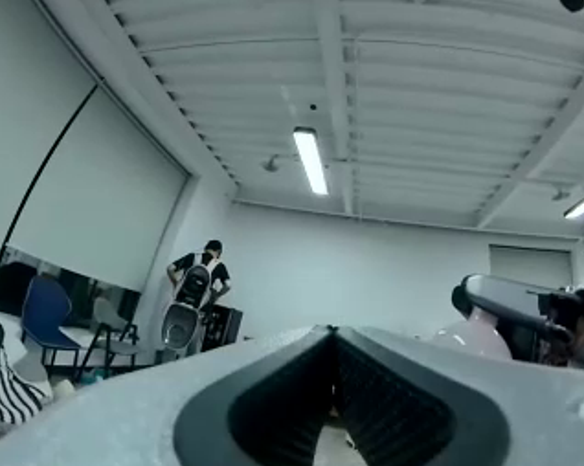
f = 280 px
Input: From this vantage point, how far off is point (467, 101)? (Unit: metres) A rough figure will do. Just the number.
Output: 1.8
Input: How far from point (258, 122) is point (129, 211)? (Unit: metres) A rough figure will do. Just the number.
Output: 1.7
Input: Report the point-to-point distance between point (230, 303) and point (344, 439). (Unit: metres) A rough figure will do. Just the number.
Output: 2.4
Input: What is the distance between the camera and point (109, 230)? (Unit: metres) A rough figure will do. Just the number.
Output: 2.7
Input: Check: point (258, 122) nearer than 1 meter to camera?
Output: No
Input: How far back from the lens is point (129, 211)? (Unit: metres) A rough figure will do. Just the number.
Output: 2.9
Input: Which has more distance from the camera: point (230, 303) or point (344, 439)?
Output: point (230, 303)
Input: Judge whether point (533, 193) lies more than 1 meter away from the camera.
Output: Yes
